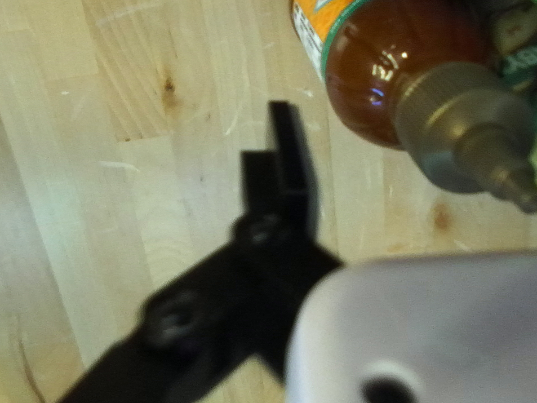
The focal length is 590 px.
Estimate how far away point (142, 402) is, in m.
0.086
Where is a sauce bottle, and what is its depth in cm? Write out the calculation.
Location: (399, 51)
Edges: (352, 129), (488, 45)
Size in pixels = √((488 - 352)² + (129 - 45)²) = 160 px
Real size ≈ 4.8 cm
Depth = focal length × real size / size in pixels = 590 × 4.8 / 160 = 17.7 cm
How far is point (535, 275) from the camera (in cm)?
7.7
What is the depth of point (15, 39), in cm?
29.1
